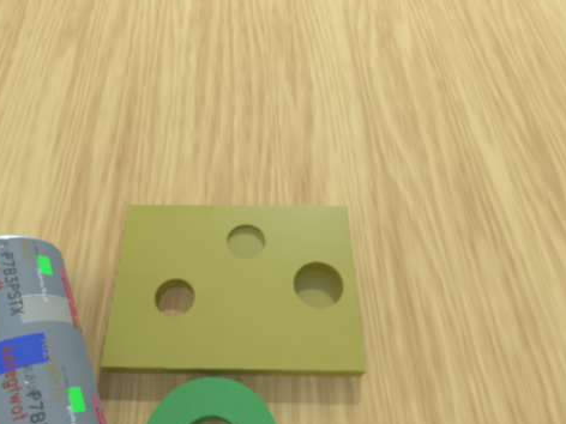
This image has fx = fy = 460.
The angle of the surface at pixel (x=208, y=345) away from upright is 90 deg.
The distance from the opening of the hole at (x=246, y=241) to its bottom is 4 mm.
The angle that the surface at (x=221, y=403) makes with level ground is 0 deg.
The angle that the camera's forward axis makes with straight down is 32 deg.
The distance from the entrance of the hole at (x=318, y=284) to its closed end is 12 mm.
